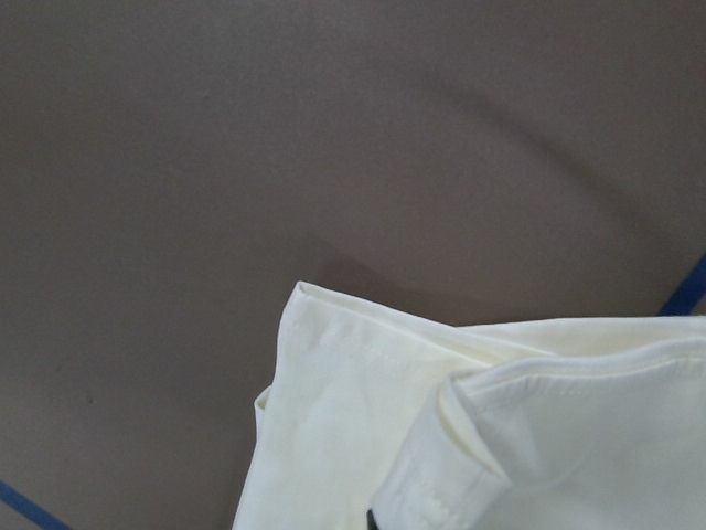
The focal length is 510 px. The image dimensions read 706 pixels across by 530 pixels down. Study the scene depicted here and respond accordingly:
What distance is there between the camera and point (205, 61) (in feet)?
0.687

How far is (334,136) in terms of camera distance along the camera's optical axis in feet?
0.677

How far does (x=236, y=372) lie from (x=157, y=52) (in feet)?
0.463

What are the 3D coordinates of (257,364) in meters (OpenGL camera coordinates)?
(-0.043, -0.045, -0.228)

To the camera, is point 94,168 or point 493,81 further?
point 94,168

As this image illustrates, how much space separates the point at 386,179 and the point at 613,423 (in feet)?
0.412

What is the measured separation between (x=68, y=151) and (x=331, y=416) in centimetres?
16.4

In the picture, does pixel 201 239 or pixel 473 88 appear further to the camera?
pixel 201 239

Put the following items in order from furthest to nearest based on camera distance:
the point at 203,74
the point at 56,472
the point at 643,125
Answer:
the point at 56,472, the point at 203,74, the point at 643,125

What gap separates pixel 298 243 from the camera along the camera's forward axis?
0.216 m

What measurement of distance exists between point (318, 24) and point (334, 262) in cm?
9.4

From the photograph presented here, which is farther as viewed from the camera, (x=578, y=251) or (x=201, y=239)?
(x=201, y=239)

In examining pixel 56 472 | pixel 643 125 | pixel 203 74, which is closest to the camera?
pixel 643 125

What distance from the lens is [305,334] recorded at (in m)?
0.214

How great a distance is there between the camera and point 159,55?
212mm

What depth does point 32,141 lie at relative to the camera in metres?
0.227

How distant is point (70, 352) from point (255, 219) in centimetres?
11.4

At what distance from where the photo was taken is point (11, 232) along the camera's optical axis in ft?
0.776

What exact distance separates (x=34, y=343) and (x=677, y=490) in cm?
28.7

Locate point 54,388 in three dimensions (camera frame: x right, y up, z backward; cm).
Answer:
(-14.5, -6.0, -24.7)

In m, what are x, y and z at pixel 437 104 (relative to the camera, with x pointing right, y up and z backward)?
(0.032, 0.062, -0.198)

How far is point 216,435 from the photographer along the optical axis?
237mm

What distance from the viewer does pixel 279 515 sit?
233 millimetres
